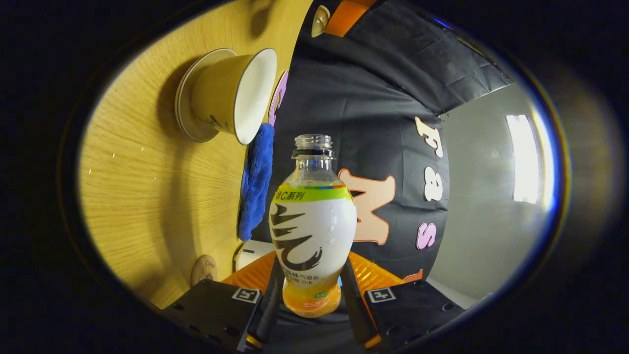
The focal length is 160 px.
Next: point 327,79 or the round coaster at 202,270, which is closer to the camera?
the round coaster at 202,270
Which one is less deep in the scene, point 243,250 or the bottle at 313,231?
the bottle at 313,231
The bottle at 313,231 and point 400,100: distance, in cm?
roughly 122.2 cm
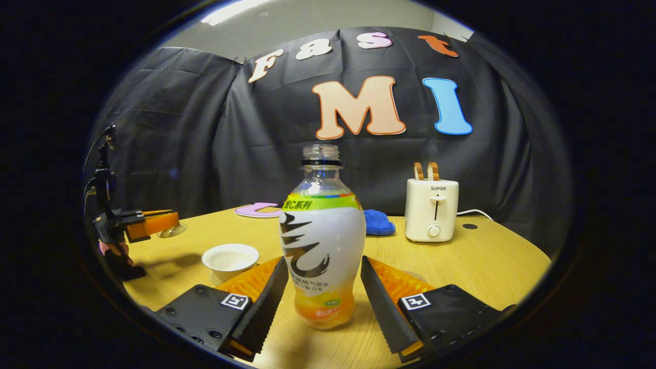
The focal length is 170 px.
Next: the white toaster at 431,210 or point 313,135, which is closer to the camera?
the white toaster at 431,210
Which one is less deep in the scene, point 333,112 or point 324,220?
point 324,220
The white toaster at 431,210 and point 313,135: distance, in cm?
roughly 63.9 cm
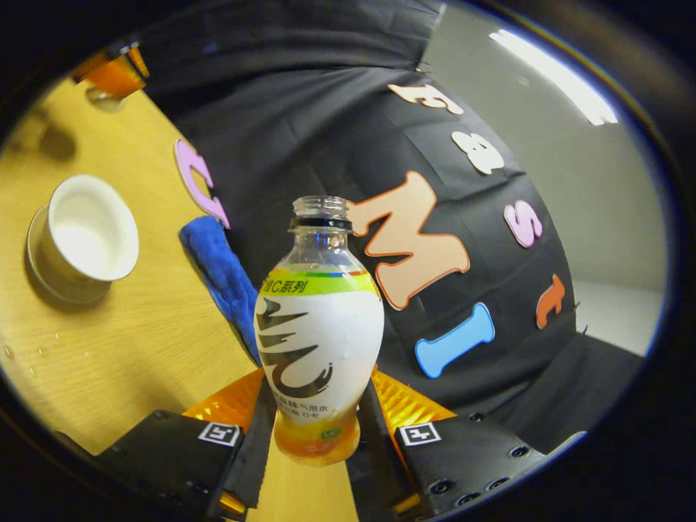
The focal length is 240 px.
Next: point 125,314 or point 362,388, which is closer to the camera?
point 362,388
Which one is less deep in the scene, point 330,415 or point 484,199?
point 330,415
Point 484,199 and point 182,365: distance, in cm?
roughly 103.8 cm
